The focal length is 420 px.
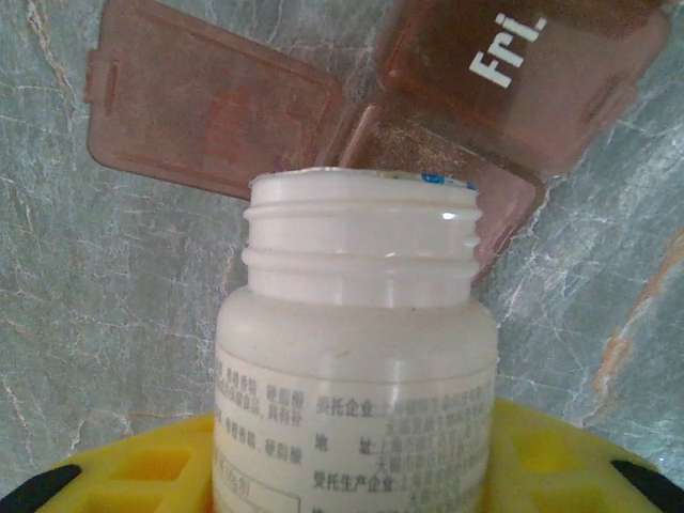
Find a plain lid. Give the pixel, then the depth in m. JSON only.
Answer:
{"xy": [208, 112], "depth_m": 0.071}

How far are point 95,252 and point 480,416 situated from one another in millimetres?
122

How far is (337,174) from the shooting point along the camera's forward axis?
2.39 inches

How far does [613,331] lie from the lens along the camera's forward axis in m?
0.108

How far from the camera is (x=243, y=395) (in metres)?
0.063

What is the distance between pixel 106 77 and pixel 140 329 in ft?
0.330

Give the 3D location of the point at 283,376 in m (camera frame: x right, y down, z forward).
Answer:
(-0.007, 0.017, 0.059)

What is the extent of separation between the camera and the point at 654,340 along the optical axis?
4.21 inches

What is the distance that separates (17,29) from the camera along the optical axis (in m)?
0.105

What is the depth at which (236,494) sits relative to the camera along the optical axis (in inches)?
2.48

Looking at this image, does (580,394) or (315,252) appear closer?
(315,252)

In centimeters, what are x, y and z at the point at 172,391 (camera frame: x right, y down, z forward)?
(-6.0, 4.9, 15.4)

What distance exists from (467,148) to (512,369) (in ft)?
0.237

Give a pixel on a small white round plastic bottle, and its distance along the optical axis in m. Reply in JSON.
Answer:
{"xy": [358, 363], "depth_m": 0.057}

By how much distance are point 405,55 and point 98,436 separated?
190 mm

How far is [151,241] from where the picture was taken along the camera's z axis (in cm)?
12.5

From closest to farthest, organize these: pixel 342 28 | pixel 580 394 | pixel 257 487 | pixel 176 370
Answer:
pixel 257 487 < pixel 342 28 < pixel 580 394 < pixel 176 370

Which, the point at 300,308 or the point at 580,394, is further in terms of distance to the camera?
the point at 580,394

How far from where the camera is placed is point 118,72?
0.209ft
